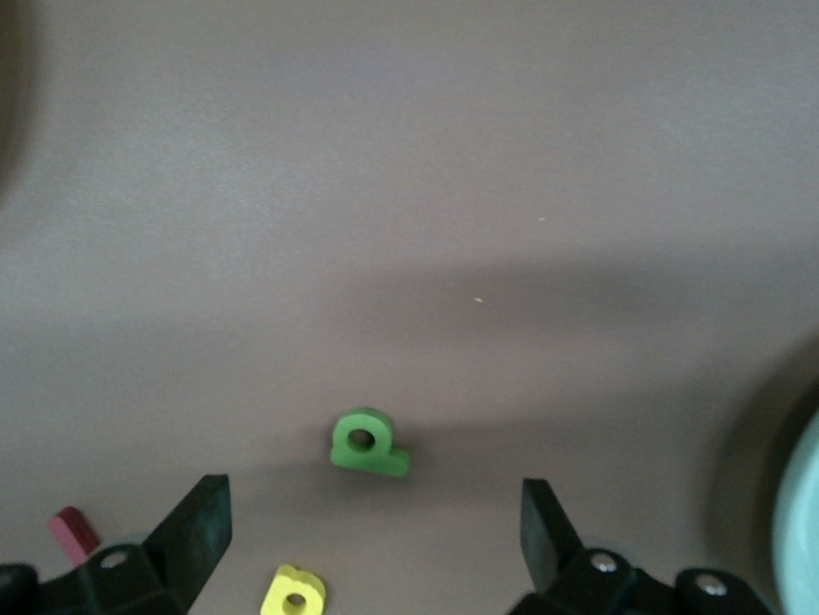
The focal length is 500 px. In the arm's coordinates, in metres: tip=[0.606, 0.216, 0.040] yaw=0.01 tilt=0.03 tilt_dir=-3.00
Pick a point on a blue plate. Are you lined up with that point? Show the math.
Blue plate: at (797, 500)
Where the gripper would land: (387, 444)
Offset right in the image ≈ 0.153 m
Offset up in the image ≈ -0.015 m
Image right, in the arm's axes = (cos(yaw), sin(yaw)) = (cos(0.01), sin(0.01)) = (1.000, 0.010)
Image up, in the arm's axes = (-sin(yaw), cos(yaw)) = (-0.010, 1.000)
Move = offset right · image right + offset up · image up = 0.153 · (1.000, 0.010) + (-0.015) · (-0.010, 1.000) = (0.153, -0.013) m
New position = tip + move = (0.606, 0.216) + (0.153, -0.013) = (0.759, 0.203) m
Length of the move = √(0.153² + (-0.013)²) = 0.154 m
Lined up (within 0.02 m)? 0.154 ≥ 0.02, so no
